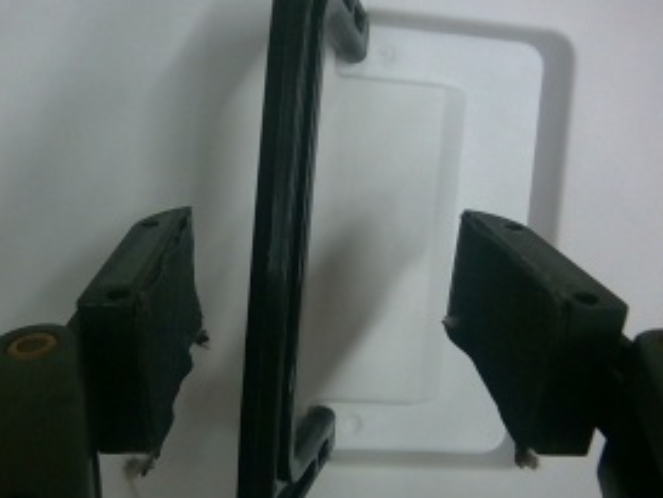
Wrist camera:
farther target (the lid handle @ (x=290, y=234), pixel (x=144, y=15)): Pixel (x=144, y=15)
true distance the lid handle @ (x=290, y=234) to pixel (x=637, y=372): 5.5 cm
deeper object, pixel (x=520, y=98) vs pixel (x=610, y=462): Pixel (x=520, y=98)
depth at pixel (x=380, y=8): 13.8 cm
